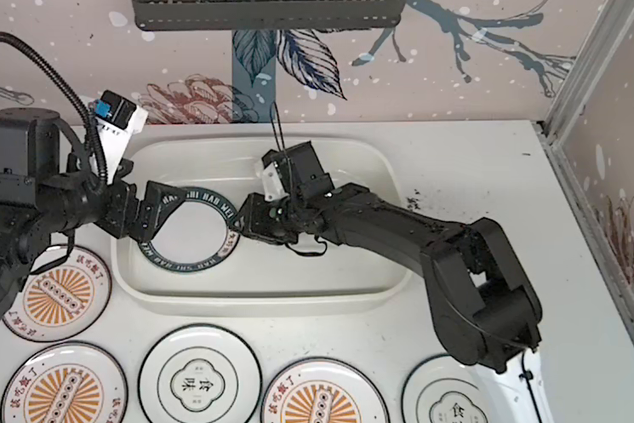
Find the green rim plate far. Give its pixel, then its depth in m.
(191, 238), 1.047 m
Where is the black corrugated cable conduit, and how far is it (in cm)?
(94, 134), 62.4 cm
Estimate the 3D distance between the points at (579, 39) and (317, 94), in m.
0.480
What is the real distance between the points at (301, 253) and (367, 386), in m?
0.212
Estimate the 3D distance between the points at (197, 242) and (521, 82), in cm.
70.1
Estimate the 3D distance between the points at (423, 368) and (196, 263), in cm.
38.0
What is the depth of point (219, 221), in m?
1.079
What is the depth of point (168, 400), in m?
0.887
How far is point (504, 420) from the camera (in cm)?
63.2
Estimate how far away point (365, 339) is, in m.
0.953
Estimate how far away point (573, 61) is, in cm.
115.2
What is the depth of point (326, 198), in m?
0.824
